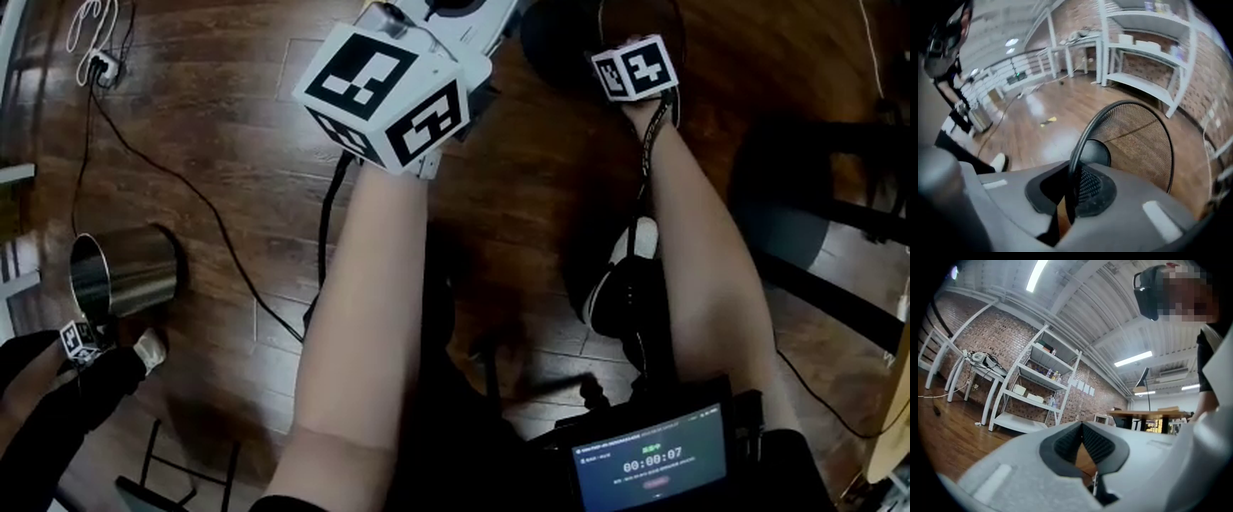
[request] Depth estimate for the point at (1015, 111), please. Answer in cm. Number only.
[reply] 79.7
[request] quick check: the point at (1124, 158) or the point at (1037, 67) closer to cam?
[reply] point at (1124, 158)
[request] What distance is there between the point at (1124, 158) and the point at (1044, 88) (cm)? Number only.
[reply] 141.6
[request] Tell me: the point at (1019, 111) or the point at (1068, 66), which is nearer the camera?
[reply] point at (1019, 111)
